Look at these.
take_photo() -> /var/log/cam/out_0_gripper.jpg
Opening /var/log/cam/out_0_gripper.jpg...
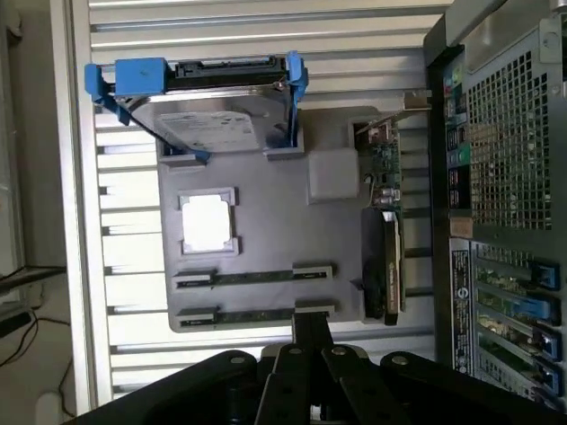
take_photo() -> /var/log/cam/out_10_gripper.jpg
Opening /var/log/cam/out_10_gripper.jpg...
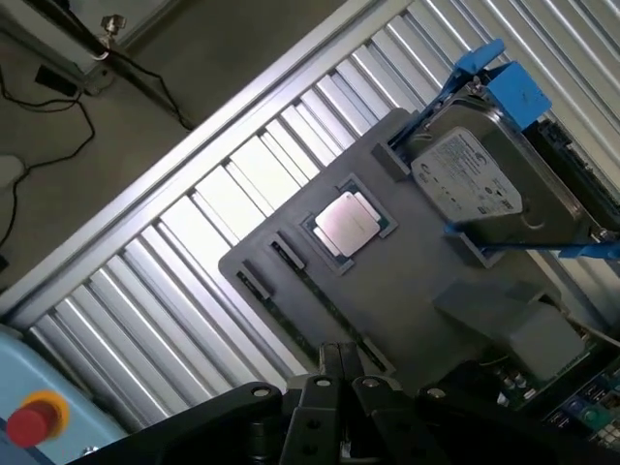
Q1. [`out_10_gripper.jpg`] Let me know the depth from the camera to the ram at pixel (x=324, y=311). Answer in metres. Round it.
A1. approx. 0.32 meters

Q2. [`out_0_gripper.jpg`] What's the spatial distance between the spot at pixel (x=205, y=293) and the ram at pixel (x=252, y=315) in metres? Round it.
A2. approx. 0.05 meters

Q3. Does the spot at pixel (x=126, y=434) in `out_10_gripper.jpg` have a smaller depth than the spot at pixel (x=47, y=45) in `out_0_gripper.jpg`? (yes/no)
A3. yes

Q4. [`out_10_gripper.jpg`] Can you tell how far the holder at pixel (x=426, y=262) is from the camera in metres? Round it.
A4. approx. 0.32 meters

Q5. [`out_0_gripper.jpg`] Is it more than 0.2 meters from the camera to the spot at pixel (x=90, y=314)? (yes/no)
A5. yes

